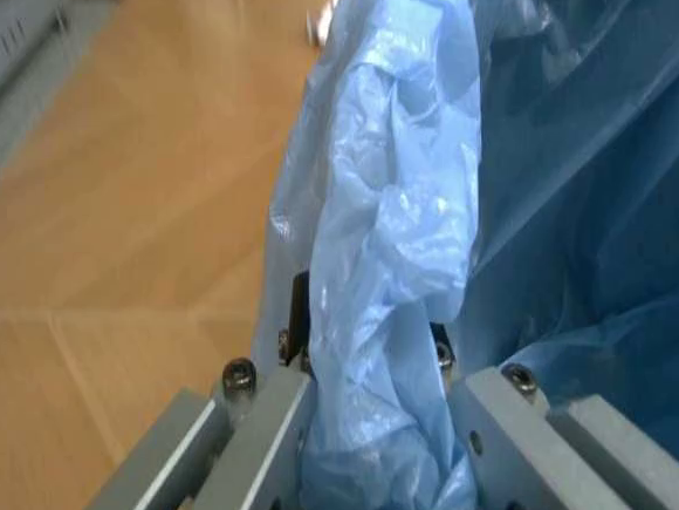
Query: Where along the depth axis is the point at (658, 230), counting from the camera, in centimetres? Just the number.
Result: 18.2
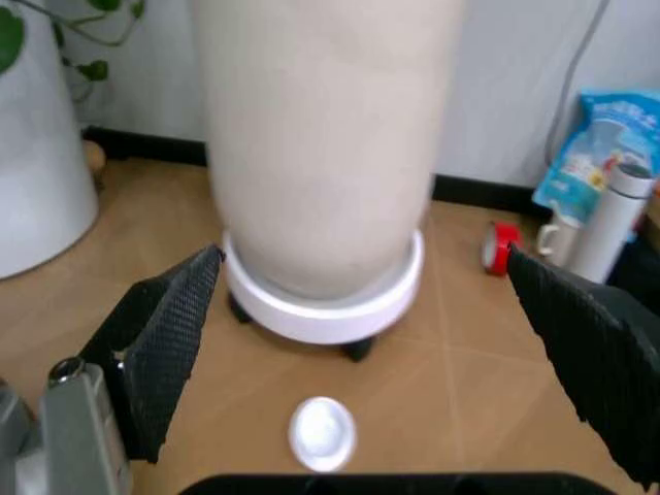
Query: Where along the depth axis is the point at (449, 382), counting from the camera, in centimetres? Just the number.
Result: 58.4
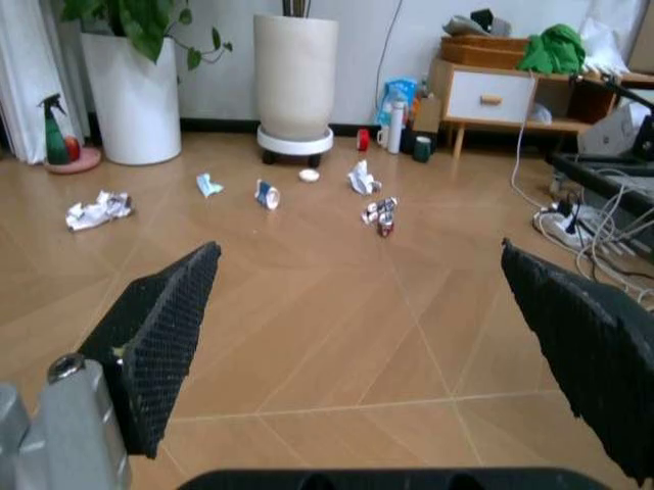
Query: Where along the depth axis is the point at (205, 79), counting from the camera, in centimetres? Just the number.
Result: 193.3
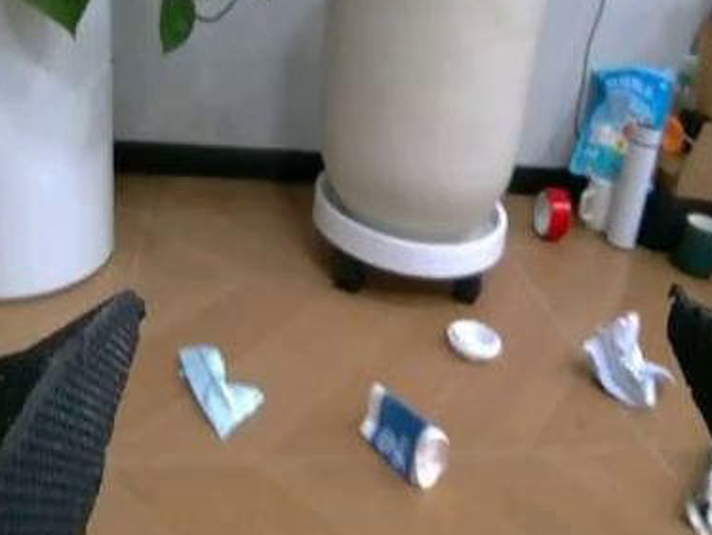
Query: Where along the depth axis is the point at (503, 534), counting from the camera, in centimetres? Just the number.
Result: 77.1
